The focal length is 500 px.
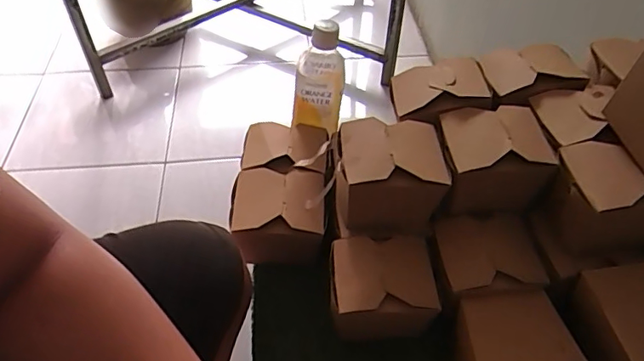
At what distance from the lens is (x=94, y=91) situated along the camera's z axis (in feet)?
4.826

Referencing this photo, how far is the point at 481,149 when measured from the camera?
0.492 metres

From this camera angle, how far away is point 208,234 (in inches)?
18.26

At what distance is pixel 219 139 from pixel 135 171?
0.234 meters

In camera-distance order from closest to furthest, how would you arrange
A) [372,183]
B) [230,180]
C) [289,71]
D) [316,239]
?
1. [372,183]
2. [316,239]
3. [230,180]
4. [289,71]

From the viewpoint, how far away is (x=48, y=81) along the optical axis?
1.489 m

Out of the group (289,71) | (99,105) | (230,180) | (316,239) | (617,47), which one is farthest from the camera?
(289,71)

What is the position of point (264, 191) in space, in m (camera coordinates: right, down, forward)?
(-0.063, 0.012, 0.548)

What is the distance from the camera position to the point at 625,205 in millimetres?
434

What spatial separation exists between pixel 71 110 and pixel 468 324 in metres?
1.350

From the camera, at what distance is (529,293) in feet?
1.591

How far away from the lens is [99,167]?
1.316 m

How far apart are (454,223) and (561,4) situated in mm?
868

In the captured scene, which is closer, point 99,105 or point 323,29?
point 323,29

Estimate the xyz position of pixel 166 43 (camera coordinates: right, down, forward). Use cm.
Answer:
(-48.0, -42.3, 155.9)

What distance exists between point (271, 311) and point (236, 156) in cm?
81.4

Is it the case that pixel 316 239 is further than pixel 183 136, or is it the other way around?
pixel 183 136

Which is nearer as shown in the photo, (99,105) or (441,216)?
(441,216)

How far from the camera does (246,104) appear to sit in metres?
1.763

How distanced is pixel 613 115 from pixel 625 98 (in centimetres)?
2.2

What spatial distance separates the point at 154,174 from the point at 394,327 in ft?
3.085

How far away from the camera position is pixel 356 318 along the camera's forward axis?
0.530 m

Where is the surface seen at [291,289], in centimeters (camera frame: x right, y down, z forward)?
(-3.3, 11.8, 54.5)
